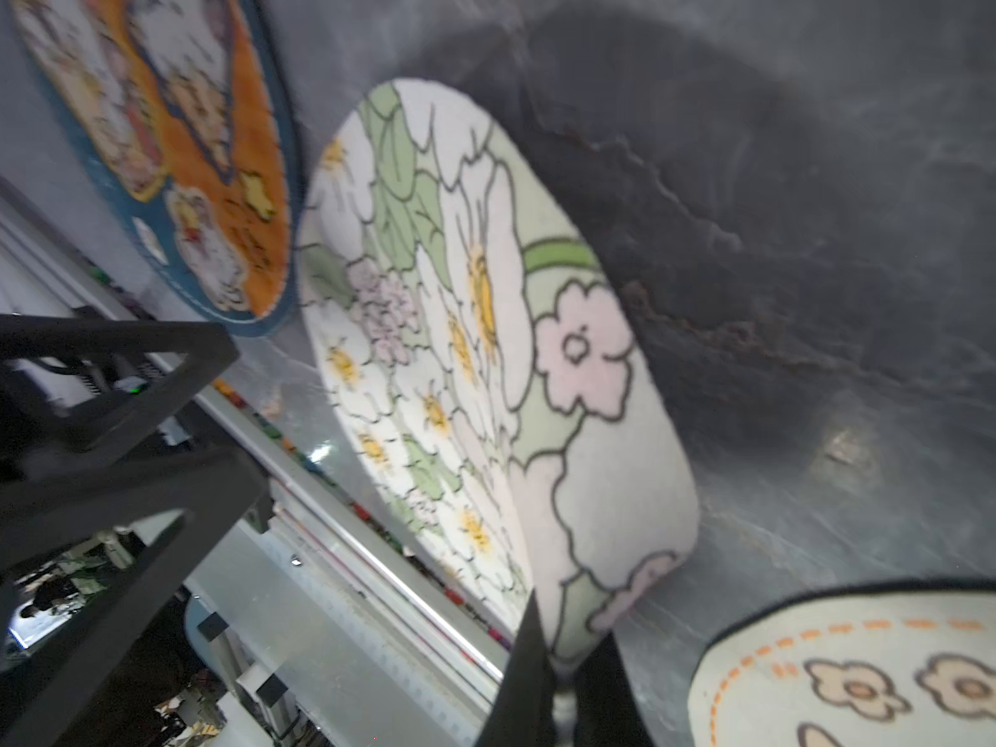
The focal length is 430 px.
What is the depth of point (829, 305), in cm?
7.4
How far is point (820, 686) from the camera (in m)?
0.109
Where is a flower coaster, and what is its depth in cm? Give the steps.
Position in the image: (497, 402)
Edges: (351, 114), (614, 620)
Apparent size = √((614 - 351)² + (620 - 114)²) = 570 px
True size ≈ 11.9 cm
Depth = focal length · true size / apparent size = 430 · 11.9 / 570 = 9.0 cm
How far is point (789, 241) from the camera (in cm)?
7.2
